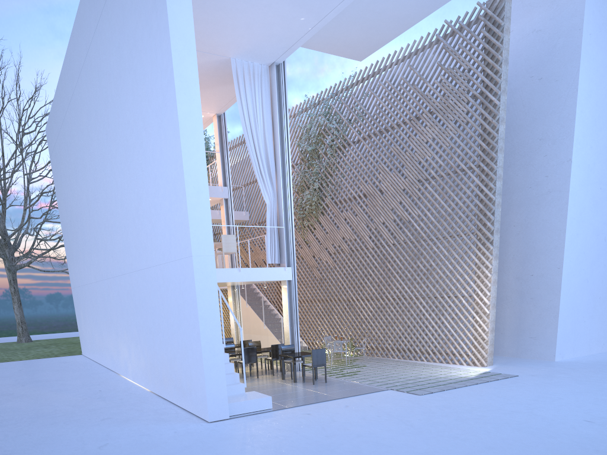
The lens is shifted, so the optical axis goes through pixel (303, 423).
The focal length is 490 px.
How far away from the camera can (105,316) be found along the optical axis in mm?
7540

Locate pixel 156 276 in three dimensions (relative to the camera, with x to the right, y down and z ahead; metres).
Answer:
(-1.46, -1.46, 4.85)

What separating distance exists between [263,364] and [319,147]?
376 centimetres

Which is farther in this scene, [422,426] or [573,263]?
[573,263]

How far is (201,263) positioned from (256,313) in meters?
5.71

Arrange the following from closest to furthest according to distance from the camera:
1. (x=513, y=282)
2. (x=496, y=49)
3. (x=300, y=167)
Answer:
(x=496, y=49), (x=513, y=282), (x=300, y=167)

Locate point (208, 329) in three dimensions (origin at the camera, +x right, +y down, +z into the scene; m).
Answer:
(-0.79, -0.79, 4.09)

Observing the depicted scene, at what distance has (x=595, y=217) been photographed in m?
6.47

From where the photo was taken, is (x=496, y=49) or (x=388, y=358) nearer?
(x=496, y=49)

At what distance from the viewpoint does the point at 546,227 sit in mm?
6400

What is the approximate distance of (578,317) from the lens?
672 centimetres

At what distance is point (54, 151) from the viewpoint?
29.5 feet

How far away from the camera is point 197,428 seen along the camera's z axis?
4103mm

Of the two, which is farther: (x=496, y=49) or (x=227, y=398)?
(x=496, y=49)

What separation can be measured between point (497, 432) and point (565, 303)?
3946 mm

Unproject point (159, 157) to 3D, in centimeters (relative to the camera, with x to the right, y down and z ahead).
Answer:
(-123, -227, 416)

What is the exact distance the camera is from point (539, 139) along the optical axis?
6.29 m

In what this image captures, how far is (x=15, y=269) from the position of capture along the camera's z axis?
14593 mm

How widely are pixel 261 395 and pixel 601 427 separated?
283 cm

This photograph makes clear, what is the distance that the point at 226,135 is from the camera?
750 centimetres

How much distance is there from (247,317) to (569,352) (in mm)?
5757

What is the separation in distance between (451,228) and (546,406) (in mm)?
3265

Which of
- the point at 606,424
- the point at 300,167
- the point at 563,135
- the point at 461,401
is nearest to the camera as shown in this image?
the point at 606,424
